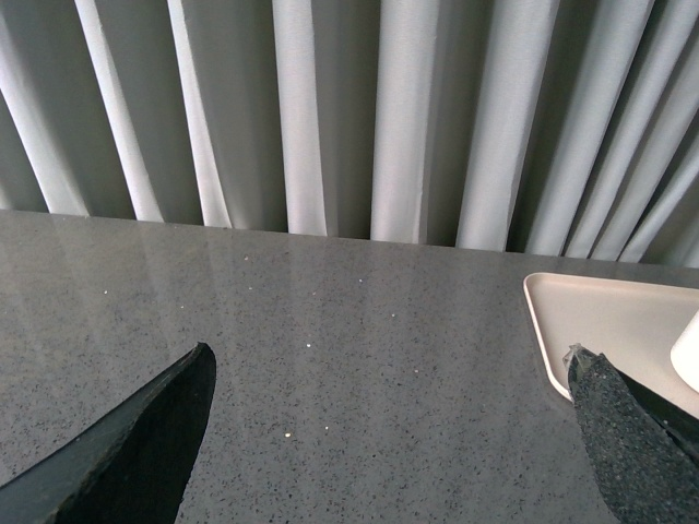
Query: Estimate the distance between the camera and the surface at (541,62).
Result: About 49.6 cm.
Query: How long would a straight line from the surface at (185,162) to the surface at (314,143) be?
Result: That's roughly 22.8 cm.
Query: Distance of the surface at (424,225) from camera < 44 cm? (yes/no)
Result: no
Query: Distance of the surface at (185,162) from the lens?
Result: Close to 67.7 cm.
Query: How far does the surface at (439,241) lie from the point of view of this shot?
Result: Roughly 68.1 cm from the viewpoint.
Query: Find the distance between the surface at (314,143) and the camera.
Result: 58.4 cm, roughly.
